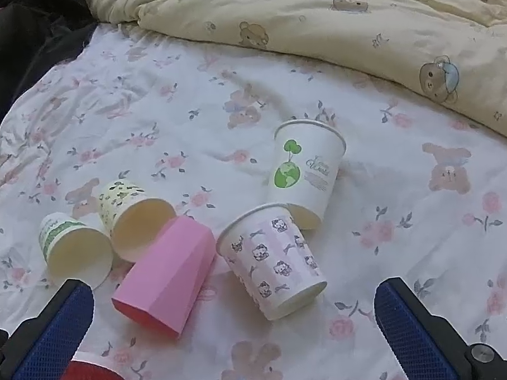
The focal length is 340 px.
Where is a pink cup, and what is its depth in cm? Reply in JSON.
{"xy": [158, 290], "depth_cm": 24.9}
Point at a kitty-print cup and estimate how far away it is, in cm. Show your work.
Pixel: (264, 247)
Edges: (239, 278), (306, 242)
Size in pixels = sqrt((306 - 239)**2 + (278 - 242)**2) = 76 px
Actual size ~ 5.7 cm
Distance = focal length * actual size / size in pixels = 340 * 5.7 / 76 = 25.5 cm
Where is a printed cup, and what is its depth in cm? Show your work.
Pixel: (310, 149)
Edges: (275, 163), (334, 182)
Size in pixels = sqrt((334 - 275)**2 + (182 - 163)**2) = 62 px
Actual size ~ 5.5 cm
Distance = focal length * actual size / size in pixels = 340 * 5.5 / 62 = 30.2 cm
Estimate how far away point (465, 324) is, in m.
0.197
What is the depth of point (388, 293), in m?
0.099
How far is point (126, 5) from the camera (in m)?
0.735
